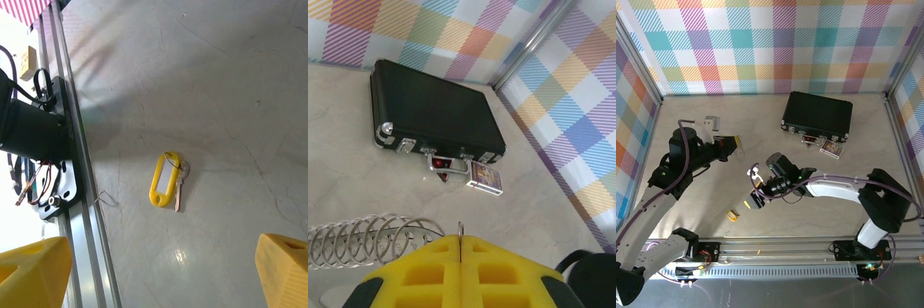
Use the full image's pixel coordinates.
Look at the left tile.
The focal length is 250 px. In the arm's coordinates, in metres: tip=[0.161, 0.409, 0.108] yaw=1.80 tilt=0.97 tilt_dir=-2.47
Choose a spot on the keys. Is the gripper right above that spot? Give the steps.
Keys: at (178, 187)
Spot straight below the gripper: (238, 251)
Offset right in the picture ≈ -0.043 m
Offset up in the picture ≈ 0.049 m
Picture right, in the arm's axes = (cos(yaw), sin(yaw)) = (cos(1.80), sin(1.80)) = (-0.227, 0.974)
Picture up, in the arm's axes = (-sin(yaw), cos(yaw)) = (-0.974, -0.227)
Move = offset right * picture right + offset up * picture up = -0.043 * (-0.227, 0.974) + 0.049 * (-0.974, -0.227) = (-0.038, -0.053) m
New position = tip + move = (0.161, 0.409) + (-0.038, -0.053) = (0.123, 0.356) m
Length of the move = sqrt((-0.038)^2 + (-0.053)^2) = 0.065 m
Lined up (within 0.02 m)? 0.065 >= 0.02, so no
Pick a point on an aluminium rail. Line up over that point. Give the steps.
Aluminium rail: at (90, 221)
Spot straight below the gripper: (238, 251)
Offset right in the picture ≈ -0.149 m
Offset up in the picture ≈ 0.030 m
Picture right, in the arm's axes = (cos(yaw), sin(yaw)) = (cos(1.80), sin(1.80)) = (-0.227, 0.974)
Picture up, in the arm's axes = (-sin(yaw), cos(yaw)) = (-0.974, -0.227)
Move = offset right * picture right + offset up * picture up = -0.149 * (-0.227, 0.974) + 0.030 * (-0.974, -0.227) = (0.005, -0.152) m
New position = tip + move = (0.161, 0.409) + (0.005, -0.152) = (0.166, 0.257) m
Length of the move = sqrt(0.005^2 + (-0.152)^2) = 0.152 m
Lined up before the move (within 0.02 m)? 0.152 >= 0.02, so no
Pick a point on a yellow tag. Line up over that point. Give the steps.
Yellow tag: at (164, 179)
Spot straight below the gripper: (238, 251)
Offset right in the picture ≈ -0.056 m
Offset up in the picture ≈ 0.058 m
Picture right, in the arm's axes = (cos(yaw), sin(yaw)) = (cos(1.80), sin(1.80)) = (-0.227, 0.974)
Picture up, in the arm's axes = (-sin(yaw), cos(yaw)) = (-0.974, -0.227)
Move = offset right * picture right + offset up * picture up = -0.056 * (-0.227, 0.974) + 0.058 * (-0.974, -0.227) = (-0.044, -0.068) m
New position = tip + move = (0.161, 0.409) + (-0.044, -0.068) = (0.117, 0.341) m
Length of the move = sqrt((-0.044)^2 + (-0.068)^2) = 0.081 m
Lined up before the move (within 0.02 m)? 0.081 >= 0.02, so no
